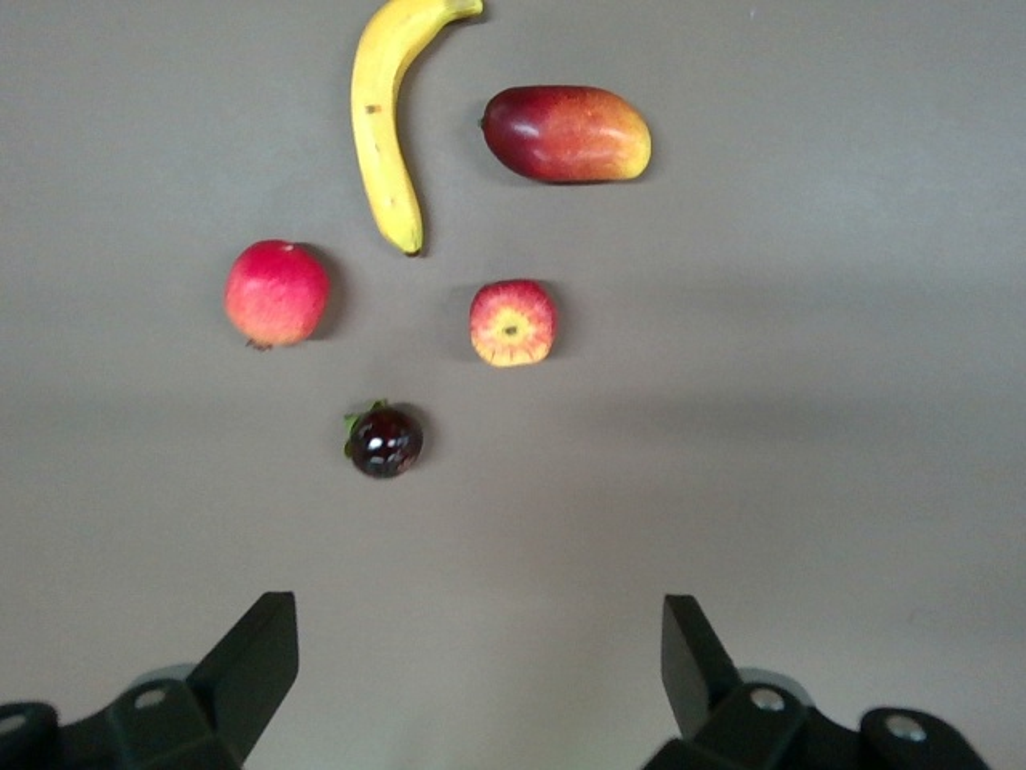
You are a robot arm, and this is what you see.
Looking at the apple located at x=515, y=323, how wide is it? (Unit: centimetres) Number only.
6.4

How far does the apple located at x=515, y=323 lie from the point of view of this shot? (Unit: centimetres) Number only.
45.0

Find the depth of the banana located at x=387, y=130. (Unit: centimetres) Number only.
44.8

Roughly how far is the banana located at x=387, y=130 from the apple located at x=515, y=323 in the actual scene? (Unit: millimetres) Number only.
168

